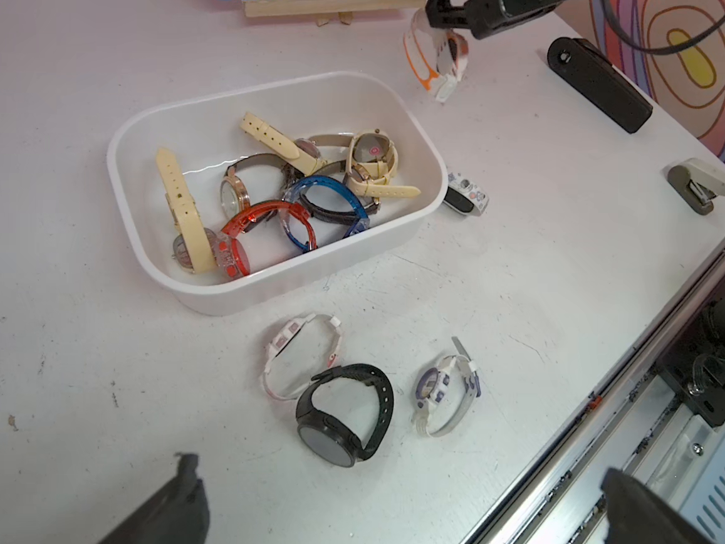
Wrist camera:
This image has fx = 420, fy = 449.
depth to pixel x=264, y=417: 30.9 cm
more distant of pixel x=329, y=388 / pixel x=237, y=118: pixel x=237, y=118
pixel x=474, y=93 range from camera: 51.0 cm
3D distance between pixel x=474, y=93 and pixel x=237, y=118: 29.4 cm
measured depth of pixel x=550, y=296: 39.1 cm
